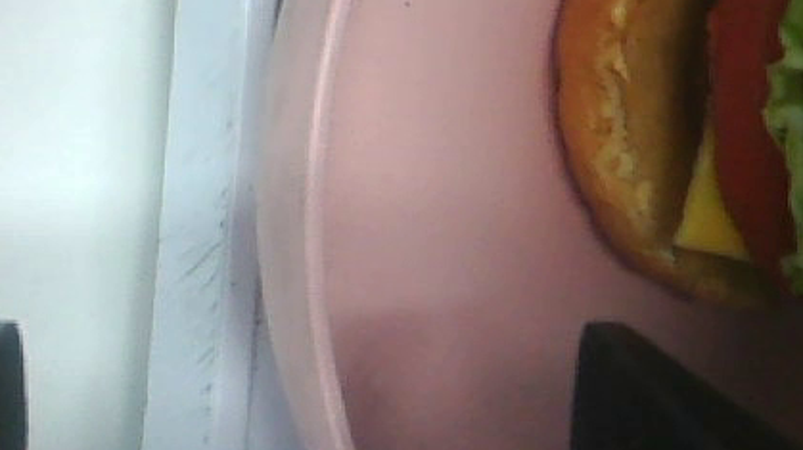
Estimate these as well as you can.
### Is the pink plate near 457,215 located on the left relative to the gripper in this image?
no

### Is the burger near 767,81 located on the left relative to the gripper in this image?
no

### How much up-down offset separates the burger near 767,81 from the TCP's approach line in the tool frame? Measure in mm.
21 mm up.

